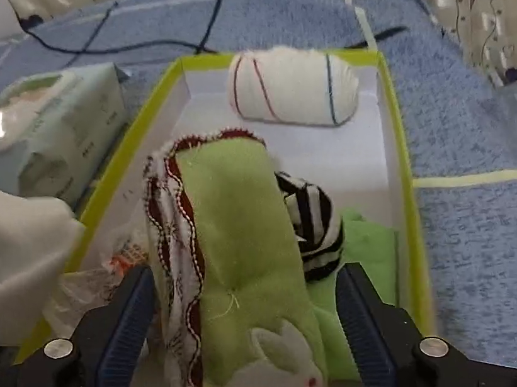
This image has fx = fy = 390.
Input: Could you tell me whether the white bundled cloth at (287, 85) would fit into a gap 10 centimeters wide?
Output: Yes.
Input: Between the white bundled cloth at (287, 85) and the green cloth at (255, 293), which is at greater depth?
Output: The white bundled cloth.
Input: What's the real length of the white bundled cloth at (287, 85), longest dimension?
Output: Approx. 8.0 centimeters.
